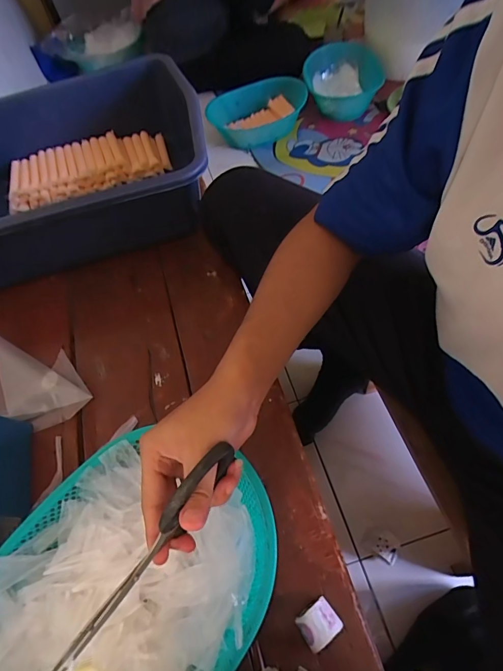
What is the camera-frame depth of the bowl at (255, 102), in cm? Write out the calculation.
Opposite edges: (208, 121), (307, 88)
Real size across the line of sight ≈ 34.0 cm
Size in pixels = sqrt((307 - 208)^2 + (121 - 88)^2) = 104 px
Focal length ≈ 400 px
Depth = focal length * real size / size in pixels = 400 * 34.0 / 104 = 130.8 cm
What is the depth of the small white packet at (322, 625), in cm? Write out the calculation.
Opposite edges: (303, 639), (335, 611)
Real size across the line of sight ≈ 4.1 cm
Size in pixels = sqrt((335 - 303)^2 + (639 - 611)^2) = 43 px
Depth = focal length * real size / size in pixels = 400 * 4.1 / 43 = 38.1 cm
